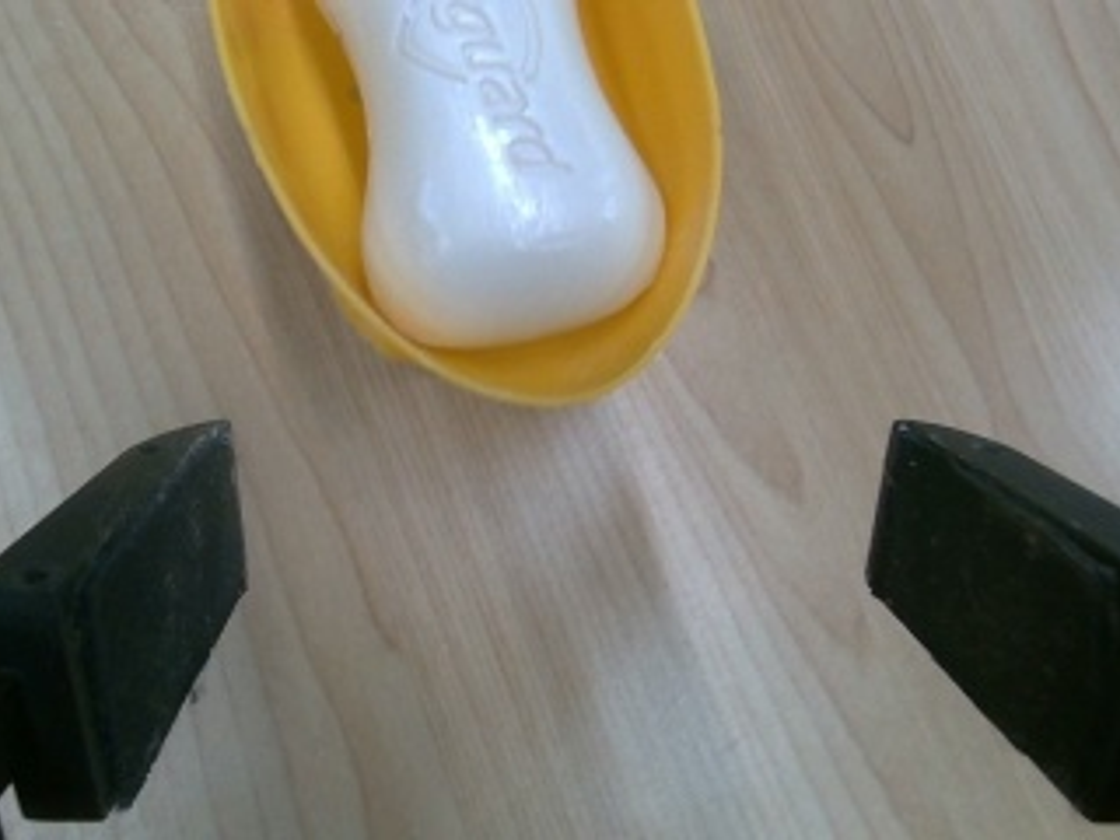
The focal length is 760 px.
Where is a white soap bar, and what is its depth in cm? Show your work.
Location: (516, 218)
Edges: (368, 180), (624, 136)
Apparent span = √((624 - 368)² + (180 - 136)²) = 260 px
Physical span ≈ 4.1 cm
Distance from the camera = focal length × physical span / apparent span = 760 × 4.1 / 260 = 12.0 cm
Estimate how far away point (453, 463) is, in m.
0.164
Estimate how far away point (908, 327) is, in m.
0.174
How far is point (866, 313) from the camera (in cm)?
17.4
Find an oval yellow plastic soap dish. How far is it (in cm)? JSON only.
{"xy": [292, 89], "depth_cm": 13.4}
